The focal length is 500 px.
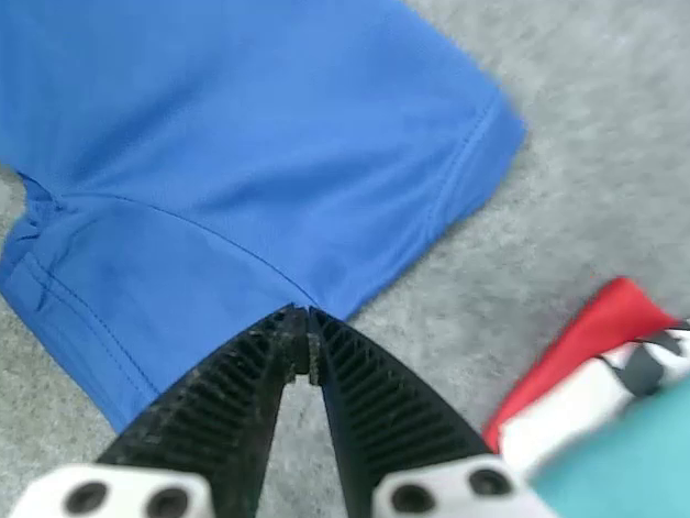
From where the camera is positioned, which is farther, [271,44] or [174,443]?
[271,44]

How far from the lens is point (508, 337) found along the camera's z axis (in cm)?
25.3

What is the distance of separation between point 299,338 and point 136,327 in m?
0.136

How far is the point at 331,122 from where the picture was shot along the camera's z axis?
0.719ft

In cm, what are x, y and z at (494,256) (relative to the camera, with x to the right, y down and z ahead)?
(7.3, -0.1, 24.4)

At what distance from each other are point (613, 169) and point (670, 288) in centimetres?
7.2

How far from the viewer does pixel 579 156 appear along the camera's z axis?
23.9cm

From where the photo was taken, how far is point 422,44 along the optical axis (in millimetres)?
215

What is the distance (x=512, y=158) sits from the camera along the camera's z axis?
0.771ft

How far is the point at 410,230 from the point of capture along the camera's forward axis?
22.7 centimetres

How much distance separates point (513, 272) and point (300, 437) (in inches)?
5.26

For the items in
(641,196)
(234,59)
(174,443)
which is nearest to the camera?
(174,443)

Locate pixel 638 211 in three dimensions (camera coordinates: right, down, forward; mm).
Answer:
(145, -23, 249)

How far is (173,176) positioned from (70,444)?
138 mm

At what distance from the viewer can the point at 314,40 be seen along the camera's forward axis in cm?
21.1

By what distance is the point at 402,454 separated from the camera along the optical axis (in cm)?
8.6

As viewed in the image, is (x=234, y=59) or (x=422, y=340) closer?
(x=234, y=59)

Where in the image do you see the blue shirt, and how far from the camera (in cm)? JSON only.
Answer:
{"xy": [233, 139], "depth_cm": 21.7}
